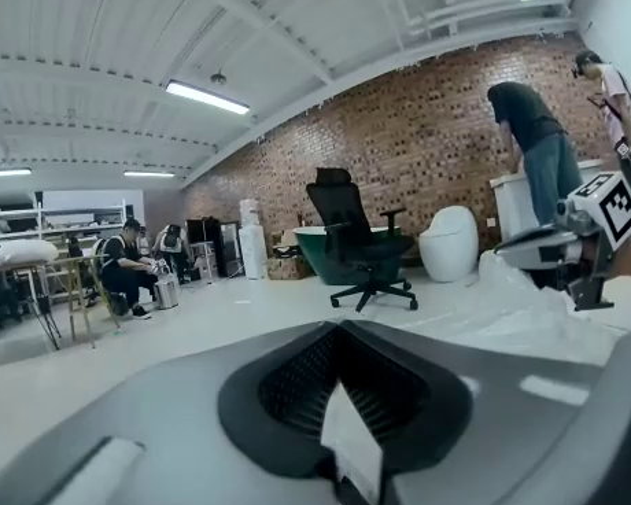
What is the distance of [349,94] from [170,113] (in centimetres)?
288.0

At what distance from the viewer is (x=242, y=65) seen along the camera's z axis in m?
1.988

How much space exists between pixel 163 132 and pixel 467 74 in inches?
191.59

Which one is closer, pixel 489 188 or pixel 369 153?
pixel 489 188

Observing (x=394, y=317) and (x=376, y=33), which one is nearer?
(x=394, y=317)

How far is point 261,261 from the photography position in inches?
129.35

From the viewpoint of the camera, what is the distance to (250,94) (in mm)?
2627

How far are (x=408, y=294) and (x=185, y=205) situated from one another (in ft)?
19.937

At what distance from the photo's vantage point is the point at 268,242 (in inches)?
139.83

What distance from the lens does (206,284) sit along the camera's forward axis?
11.226 ft

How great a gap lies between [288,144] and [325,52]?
4.684ft

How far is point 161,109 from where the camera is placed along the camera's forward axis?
244.8 centimetres

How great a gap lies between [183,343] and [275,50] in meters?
3.125

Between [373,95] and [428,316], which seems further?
[373,95]

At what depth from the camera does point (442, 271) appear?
58.88 inches

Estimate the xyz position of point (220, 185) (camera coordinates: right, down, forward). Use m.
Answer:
(-2.074, -1.378, 4.163)

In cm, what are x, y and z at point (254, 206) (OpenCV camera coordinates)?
(-99.8, -72.7, 327.2)

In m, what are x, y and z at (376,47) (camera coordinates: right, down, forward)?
(0.723, -2.630, 1.828)

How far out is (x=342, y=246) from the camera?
133.3cm

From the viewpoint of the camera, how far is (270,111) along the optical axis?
3063 mm

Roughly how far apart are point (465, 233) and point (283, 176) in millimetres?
2642

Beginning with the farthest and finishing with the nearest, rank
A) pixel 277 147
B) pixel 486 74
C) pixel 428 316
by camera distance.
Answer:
pixel 277 147 → pixel 486 74 → pixel 428 316

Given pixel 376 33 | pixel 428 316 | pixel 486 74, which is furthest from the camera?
pixel 376 33
